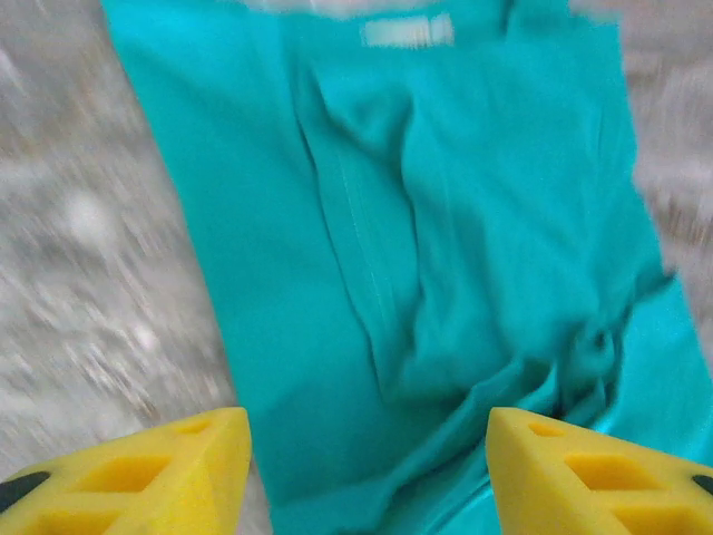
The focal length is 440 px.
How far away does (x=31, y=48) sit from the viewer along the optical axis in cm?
15.7

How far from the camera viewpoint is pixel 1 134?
15.1 cm

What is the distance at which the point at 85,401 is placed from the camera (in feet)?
0.482

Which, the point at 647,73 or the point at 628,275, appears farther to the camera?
the point at 647,73

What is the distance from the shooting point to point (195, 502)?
0.068 metres

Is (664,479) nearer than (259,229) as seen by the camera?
Yes

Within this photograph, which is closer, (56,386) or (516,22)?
(56,386)

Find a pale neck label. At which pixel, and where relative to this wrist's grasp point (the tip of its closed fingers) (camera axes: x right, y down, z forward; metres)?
(407, 31), offset (0.021, -0.149, 0.117)

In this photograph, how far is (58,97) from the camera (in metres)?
0.158

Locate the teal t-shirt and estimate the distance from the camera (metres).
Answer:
[446, 223], 0.192 metres

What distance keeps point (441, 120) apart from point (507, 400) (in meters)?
0.127

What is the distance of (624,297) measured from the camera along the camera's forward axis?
8.53 inches

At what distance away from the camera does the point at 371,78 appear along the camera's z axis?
194 mm

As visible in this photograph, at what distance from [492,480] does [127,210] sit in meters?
0.148

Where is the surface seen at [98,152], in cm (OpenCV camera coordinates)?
(-9.7, -4.3, 16.0)

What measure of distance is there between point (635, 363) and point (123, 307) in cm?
22.4

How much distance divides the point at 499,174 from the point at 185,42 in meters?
0.144

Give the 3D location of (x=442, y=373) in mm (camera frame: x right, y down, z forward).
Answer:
(34, 44, 183)

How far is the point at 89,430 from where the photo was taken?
0.146m
